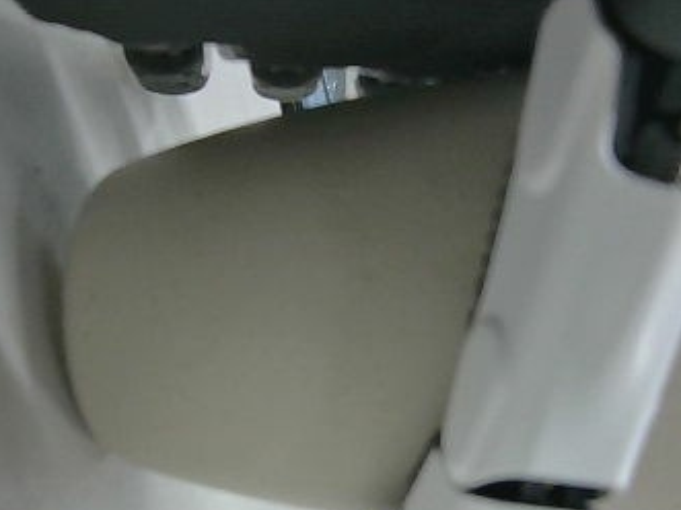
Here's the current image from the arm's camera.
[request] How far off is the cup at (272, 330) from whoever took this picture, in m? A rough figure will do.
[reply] Approximately 0.12 meters.
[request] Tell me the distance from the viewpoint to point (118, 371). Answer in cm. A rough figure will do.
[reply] Depth: 13 centimeters.
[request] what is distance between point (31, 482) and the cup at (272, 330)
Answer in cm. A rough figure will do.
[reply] It comes to 5 centimeters.
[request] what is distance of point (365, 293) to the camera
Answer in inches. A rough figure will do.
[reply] Close to 4 inches.
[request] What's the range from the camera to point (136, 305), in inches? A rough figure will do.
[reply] About 5 inches from the camera.
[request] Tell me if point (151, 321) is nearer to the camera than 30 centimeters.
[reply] yes
